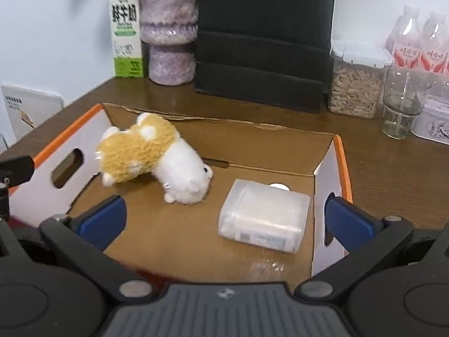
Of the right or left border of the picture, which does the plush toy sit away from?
right

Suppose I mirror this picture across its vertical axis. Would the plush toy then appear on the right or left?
right

